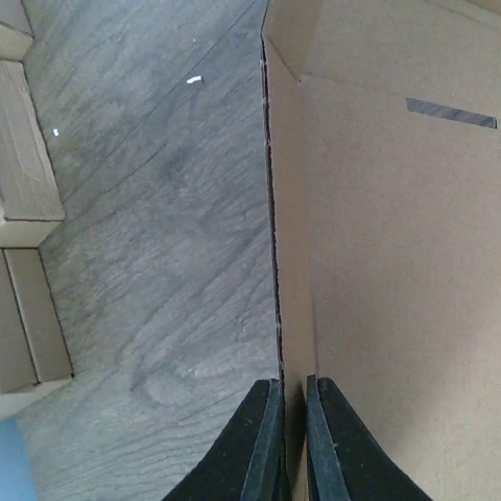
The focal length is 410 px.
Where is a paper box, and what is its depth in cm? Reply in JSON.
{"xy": [33, 211], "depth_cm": 36.7}
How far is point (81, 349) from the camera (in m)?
0.379
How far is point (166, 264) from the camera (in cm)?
31.9
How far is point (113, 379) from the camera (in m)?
0.356
